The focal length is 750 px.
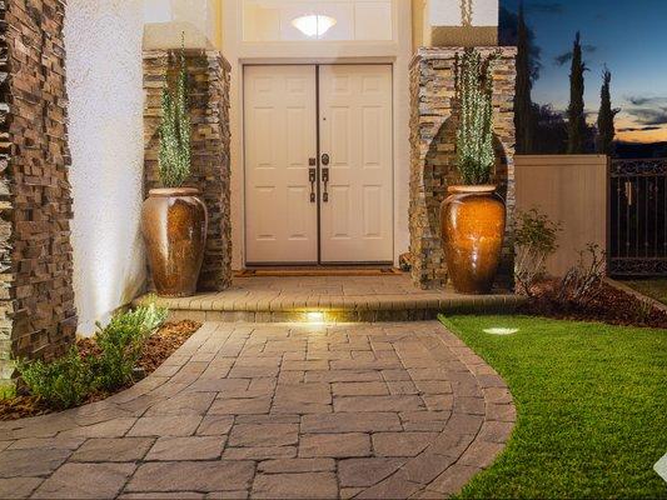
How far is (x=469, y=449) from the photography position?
10.1 ft

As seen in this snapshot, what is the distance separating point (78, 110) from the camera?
530cm

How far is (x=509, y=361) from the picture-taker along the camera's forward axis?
4.55 metres

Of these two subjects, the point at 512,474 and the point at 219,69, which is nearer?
the point at 512,474

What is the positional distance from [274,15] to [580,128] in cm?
1529

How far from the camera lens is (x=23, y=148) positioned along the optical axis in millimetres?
4058

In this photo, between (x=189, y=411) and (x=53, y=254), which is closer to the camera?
(x=189, y=411)

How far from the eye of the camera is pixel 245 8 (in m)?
8.94

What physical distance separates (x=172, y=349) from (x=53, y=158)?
1535 millimetres

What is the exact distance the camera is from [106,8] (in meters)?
5.89

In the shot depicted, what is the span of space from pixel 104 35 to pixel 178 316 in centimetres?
234

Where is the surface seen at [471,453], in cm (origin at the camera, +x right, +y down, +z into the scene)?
(56, 82, 303)

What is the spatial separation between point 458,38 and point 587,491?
5.24 metres

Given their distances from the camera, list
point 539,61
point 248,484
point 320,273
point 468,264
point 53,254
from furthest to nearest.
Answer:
point 539,61, point 320,273, point 468,264, point 53,254, point 248,484

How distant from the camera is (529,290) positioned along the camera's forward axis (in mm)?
7224

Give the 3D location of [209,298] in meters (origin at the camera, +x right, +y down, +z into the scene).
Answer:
(-1.08, 0.42, 6.54)

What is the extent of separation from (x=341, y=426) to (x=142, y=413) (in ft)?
3.27

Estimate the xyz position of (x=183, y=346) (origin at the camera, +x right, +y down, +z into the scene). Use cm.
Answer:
(-105, 68, 522)

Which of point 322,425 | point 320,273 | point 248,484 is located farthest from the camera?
point 320,273

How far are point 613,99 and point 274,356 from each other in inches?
767

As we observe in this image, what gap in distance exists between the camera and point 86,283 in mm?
5507

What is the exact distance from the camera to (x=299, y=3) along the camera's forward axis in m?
8.91
